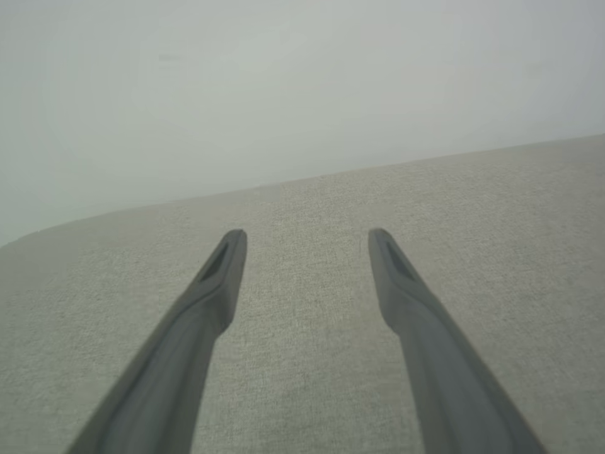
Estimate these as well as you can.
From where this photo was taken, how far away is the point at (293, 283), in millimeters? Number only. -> 239
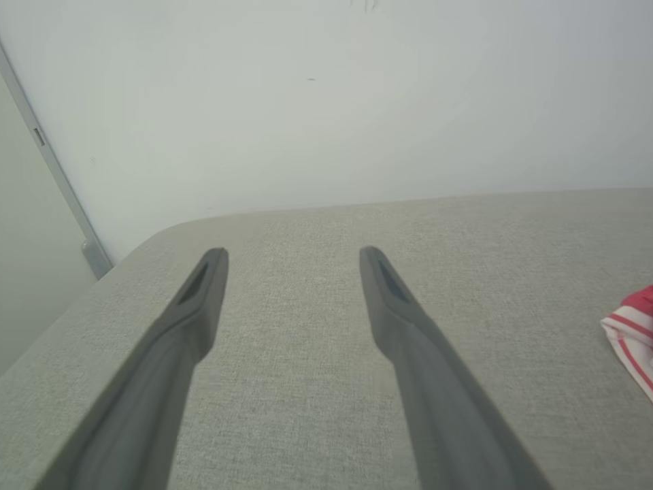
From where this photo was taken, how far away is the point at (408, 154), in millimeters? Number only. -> 622
